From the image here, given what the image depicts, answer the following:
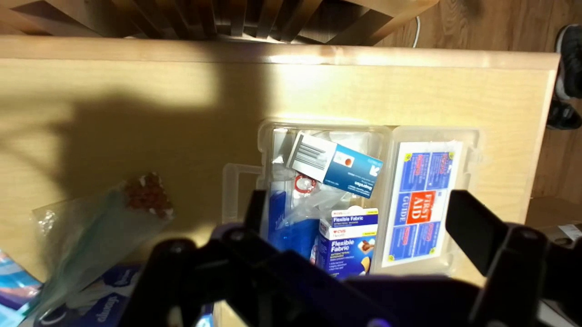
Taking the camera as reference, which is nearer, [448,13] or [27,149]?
[27,149]

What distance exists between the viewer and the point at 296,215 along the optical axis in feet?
1.473

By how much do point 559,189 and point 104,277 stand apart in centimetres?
197.9

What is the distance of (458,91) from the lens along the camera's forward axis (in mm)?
497

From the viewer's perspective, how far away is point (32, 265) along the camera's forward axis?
0.447 metres

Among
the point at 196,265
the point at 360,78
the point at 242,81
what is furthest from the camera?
the point at 360,78

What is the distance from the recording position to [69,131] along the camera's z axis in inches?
16.27

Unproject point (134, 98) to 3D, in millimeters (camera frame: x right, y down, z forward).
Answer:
(-199, -83, 417)

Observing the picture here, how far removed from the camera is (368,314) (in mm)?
72

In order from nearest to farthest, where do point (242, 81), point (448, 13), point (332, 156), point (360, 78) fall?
point (332, 156)
point (242, 81)
point (360, 78)
point (448, 13)

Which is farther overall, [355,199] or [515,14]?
[515,14]

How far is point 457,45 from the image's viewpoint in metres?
1.344

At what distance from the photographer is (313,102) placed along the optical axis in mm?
460

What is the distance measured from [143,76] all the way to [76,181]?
163 millimetres

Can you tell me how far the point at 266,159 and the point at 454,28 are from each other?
1255mm

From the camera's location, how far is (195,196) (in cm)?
46.4

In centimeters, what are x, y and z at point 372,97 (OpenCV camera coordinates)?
(11.3, -9.6, 47.4)

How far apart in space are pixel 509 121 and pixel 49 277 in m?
0.706

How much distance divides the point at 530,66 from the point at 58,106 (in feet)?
2.163

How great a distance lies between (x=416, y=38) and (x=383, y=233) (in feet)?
3.477

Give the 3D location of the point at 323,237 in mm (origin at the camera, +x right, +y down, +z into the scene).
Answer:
(40, 97, 443)

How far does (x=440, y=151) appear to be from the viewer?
500mm
